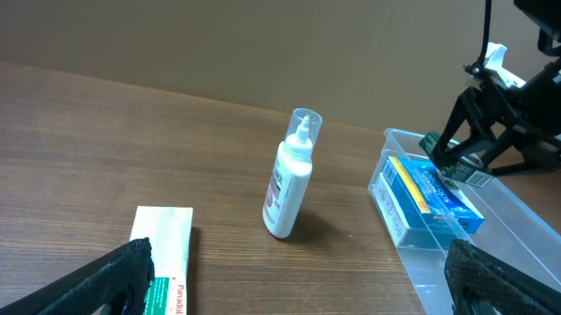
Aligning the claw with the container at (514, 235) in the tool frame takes 24.6cm to the right and 17.3cm down.
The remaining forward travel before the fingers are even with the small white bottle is 17.9cm.
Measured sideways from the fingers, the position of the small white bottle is 0.7cm to the left.
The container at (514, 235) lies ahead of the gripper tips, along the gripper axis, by 19.8cm.
